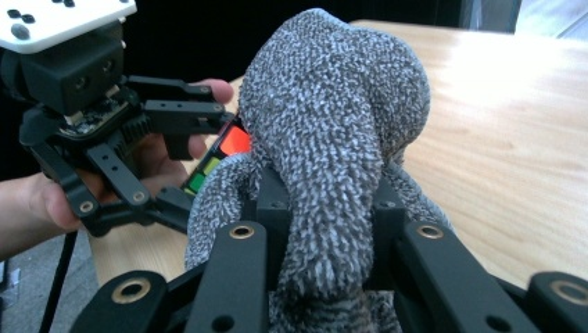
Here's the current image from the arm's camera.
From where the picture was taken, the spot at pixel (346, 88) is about 85 millimetres away.
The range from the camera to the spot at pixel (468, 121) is 311 millimetres.
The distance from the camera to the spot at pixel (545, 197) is 224 millimetres.
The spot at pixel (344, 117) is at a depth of 81 millimetres.
